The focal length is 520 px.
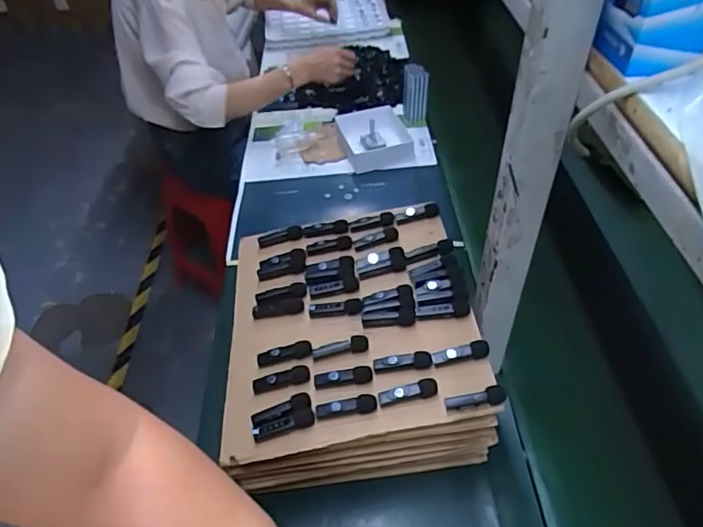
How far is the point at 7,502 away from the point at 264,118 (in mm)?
1047

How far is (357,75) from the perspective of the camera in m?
1.198

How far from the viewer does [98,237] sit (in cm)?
205.2

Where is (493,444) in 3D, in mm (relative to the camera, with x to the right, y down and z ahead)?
(164, 210, 596)

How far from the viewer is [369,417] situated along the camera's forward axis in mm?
555

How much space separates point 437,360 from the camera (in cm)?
57.9

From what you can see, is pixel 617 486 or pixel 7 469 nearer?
pixel 7 469

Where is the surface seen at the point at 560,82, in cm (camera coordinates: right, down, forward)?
(16.3, -14.1, 40.0)

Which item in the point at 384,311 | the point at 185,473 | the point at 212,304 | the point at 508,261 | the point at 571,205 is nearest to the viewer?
the point at 185,473

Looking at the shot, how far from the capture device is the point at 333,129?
3.781 ft

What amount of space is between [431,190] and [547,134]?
588 mm

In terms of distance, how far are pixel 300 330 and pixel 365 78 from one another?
766 mm

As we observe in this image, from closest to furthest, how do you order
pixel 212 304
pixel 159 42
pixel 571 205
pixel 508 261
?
pixel 508 261 < pixel 571 205 < pixel 159 42 < pixel 212 304

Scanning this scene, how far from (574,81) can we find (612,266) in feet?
1.378

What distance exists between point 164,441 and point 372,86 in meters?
1.003

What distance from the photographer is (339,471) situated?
60.9 centimetres

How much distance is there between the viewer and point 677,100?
0.323 meters

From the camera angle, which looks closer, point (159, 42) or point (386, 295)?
point (386, 295)

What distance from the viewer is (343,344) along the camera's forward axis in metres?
0.614

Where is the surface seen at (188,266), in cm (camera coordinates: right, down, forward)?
(-56.9, 1.0, 187.0)

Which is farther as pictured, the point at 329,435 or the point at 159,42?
the point at 159,42

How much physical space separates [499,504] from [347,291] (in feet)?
1.014

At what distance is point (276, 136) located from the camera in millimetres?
1144
